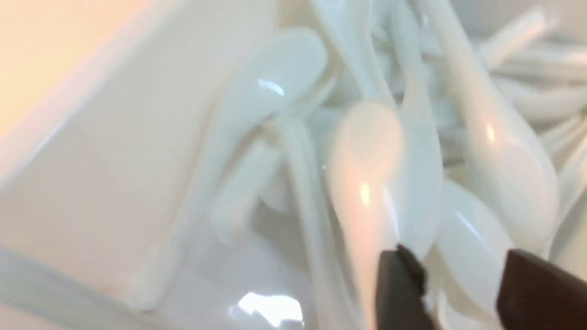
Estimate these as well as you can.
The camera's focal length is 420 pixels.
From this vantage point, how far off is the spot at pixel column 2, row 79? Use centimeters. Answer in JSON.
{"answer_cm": 20.2}

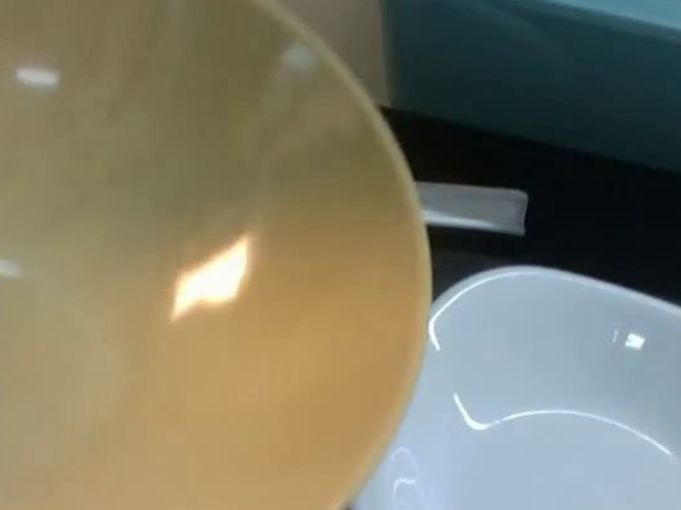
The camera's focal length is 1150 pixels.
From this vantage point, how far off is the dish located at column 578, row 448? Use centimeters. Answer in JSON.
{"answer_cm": 34.5}

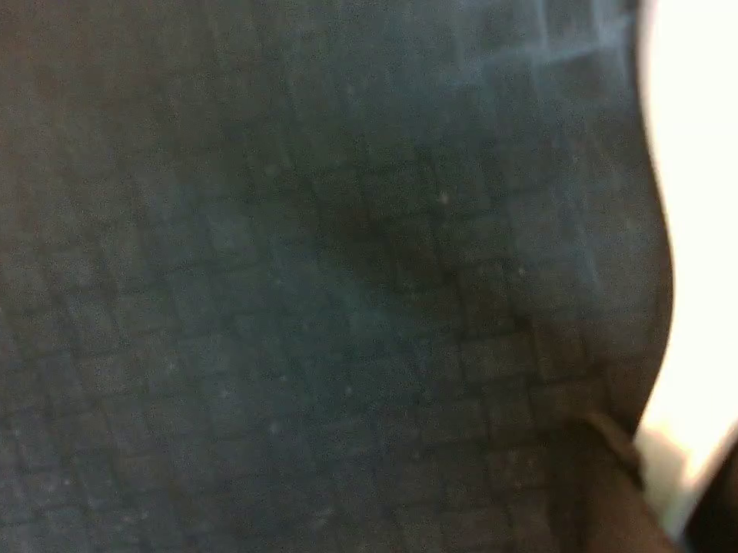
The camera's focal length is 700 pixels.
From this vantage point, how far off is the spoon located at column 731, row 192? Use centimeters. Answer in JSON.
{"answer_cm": 11.4}

